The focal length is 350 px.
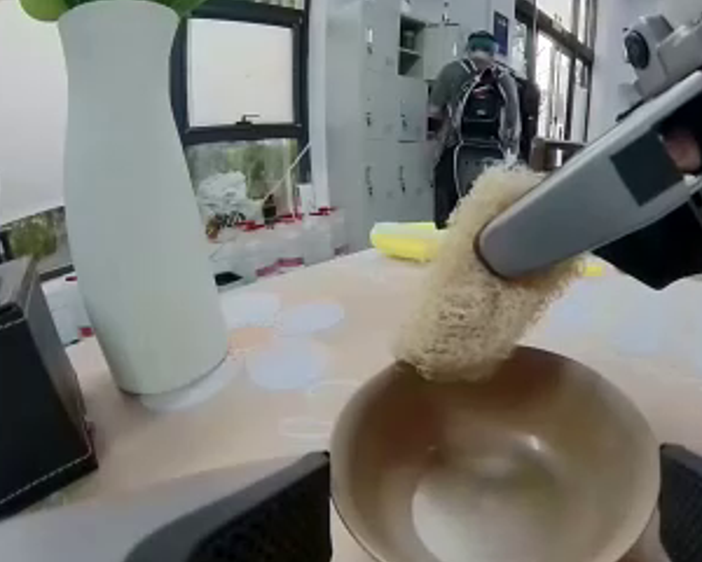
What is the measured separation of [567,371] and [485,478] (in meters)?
0.06

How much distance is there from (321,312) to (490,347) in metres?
0.21

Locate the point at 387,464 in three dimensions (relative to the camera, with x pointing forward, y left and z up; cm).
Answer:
(14.0, -1.1, -7.6)

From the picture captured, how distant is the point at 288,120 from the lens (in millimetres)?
2700

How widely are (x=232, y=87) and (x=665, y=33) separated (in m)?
2.80

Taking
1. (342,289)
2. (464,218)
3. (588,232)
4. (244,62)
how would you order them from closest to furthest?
(588,232), (464,218), (342,289), (244,62)

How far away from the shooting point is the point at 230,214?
2455 millimetres

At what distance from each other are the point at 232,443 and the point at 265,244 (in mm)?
2229

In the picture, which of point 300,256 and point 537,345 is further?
point 300,256

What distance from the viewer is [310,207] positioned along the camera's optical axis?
2.67 metres

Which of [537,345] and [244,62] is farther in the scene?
[244,62]

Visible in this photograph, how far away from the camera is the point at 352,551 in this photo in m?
0.13

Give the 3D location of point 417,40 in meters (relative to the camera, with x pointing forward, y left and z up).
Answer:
(2.352, -0.369, 1.794)

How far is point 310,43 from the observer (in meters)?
2.52

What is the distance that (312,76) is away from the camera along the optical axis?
2577 mm

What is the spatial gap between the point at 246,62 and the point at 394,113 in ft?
3.68

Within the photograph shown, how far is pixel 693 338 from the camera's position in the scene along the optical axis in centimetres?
19.2

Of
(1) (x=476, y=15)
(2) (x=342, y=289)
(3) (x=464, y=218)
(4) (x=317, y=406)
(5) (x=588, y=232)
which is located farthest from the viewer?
(1) (x=476, y=15)

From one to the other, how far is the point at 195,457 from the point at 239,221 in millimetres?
2443

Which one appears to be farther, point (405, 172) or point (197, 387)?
point (405, 172)

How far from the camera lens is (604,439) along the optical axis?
0.299ft

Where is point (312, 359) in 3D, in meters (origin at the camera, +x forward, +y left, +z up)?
(0.262, 0.029, -0.055)

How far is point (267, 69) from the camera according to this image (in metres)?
2.50
